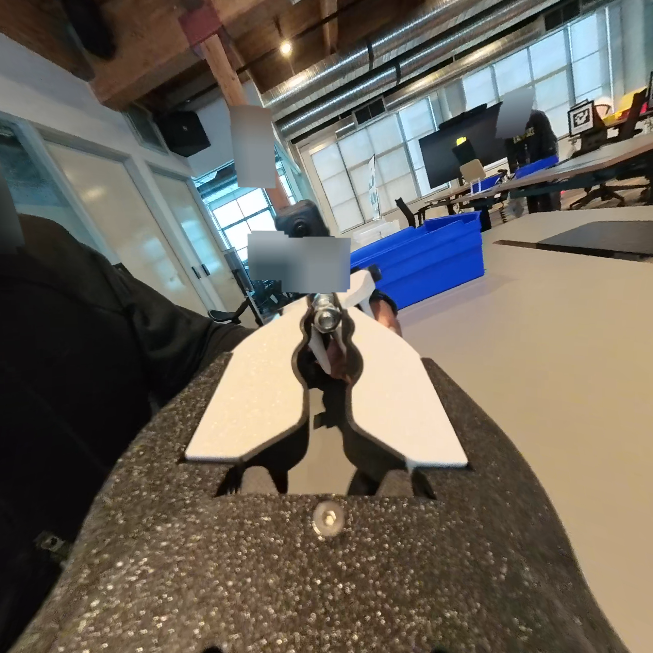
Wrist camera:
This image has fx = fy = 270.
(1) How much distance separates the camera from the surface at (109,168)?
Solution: It's about 2.60 meters away.
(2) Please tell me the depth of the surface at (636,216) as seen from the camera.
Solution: Roughly 0.43 meters from the viewpoint.
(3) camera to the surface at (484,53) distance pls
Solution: I'd estimate 4.87 meters.
